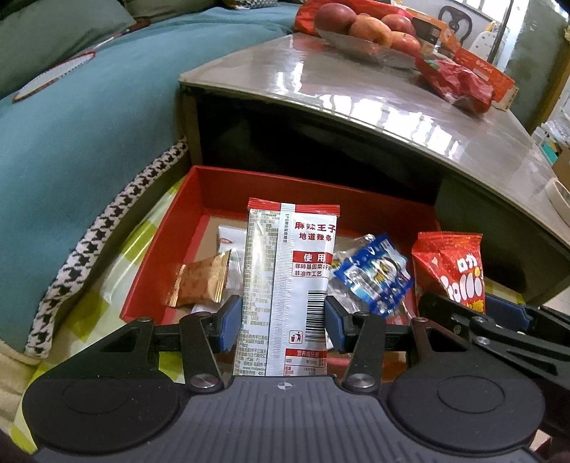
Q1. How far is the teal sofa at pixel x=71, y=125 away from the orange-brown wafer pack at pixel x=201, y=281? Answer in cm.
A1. 21 cm.

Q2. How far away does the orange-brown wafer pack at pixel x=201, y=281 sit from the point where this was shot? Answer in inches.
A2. 9 in.

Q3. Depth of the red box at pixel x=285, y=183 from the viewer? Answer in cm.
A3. 28 cm.

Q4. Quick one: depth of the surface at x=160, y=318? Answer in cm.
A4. 23 cm.

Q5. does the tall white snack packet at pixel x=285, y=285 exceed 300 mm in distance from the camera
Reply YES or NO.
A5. NO.

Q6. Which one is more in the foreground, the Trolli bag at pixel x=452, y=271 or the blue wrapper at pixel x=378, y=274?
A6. The Trolli bag.

